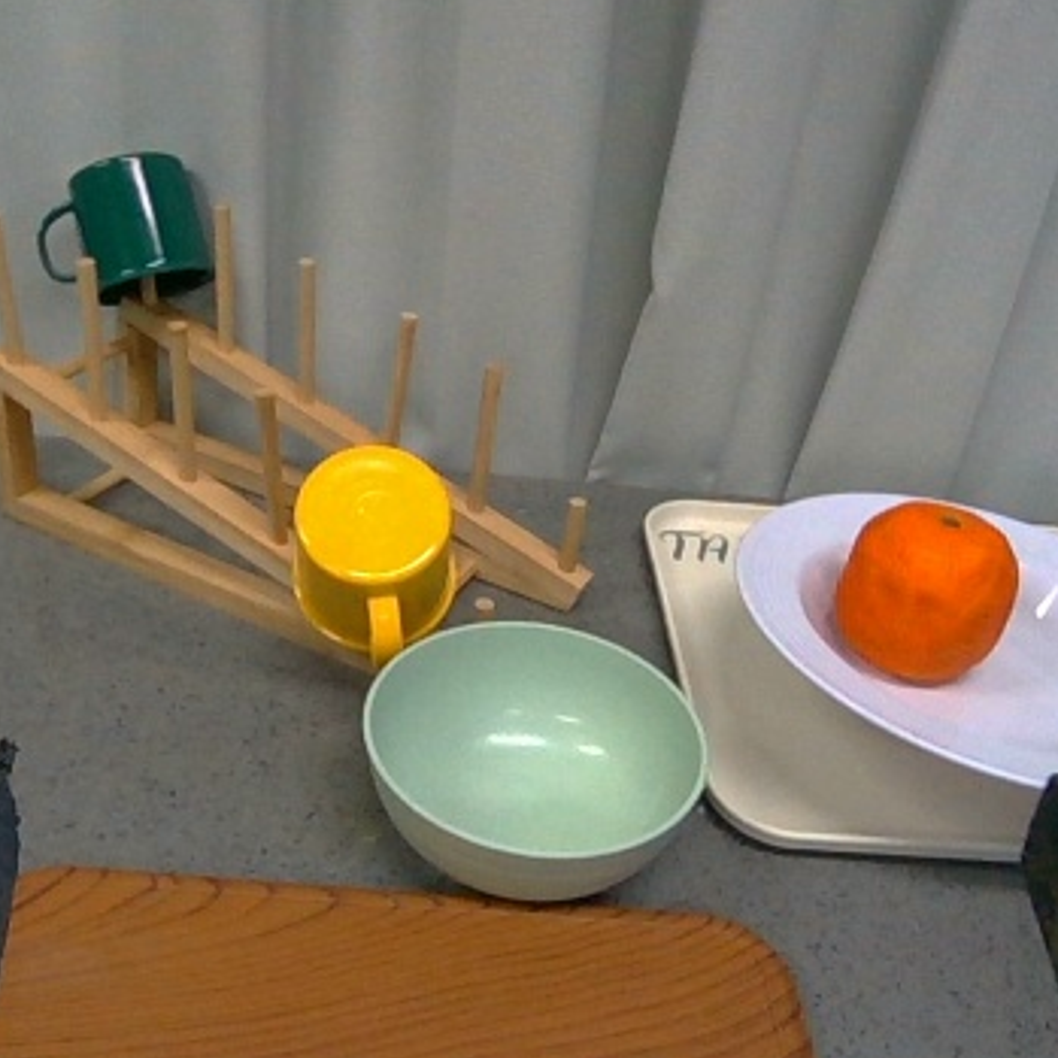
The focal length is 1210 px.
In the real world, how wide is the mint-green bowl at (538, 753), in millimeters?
It measures about 132 millimeters.
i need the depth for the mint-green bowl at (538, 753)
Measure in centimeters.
I'd say 53.4 centimeters.
